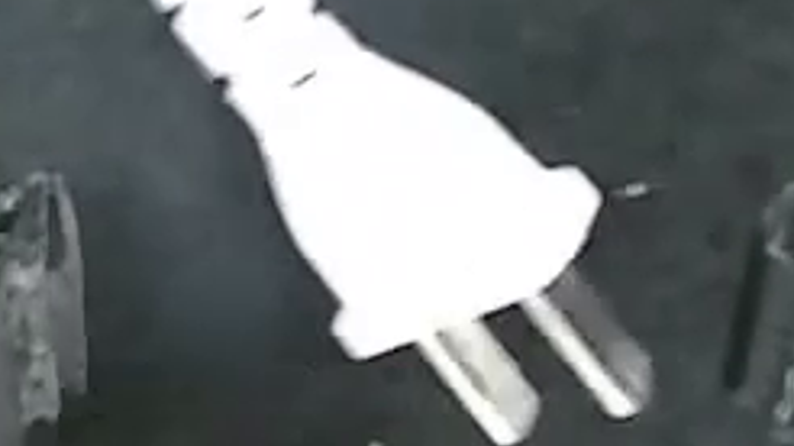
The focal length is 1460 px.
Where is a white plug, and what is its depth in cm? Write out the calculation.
Position in the image: (424, 214)
Edges: (327, 285), (465, 101)
Apparent span = √((465 − 327)² + (285 − 101)²) = 230 px
Physical span ≈ 2.1 cm
Distance = focal length × physical span ÷ apparent span = 1460 × 2.1 ÷ 230 = 13.3 cm
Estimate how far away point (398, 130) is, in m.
0.124
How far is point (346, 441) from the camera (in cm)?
14.2
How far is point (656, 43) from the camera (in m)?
0.123
